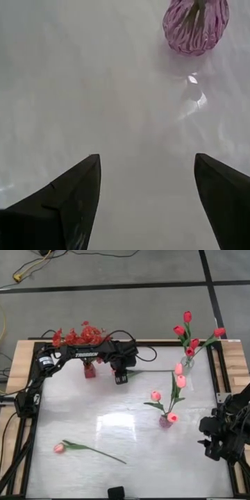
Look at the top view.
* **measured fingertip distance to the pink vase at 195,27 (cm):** 16
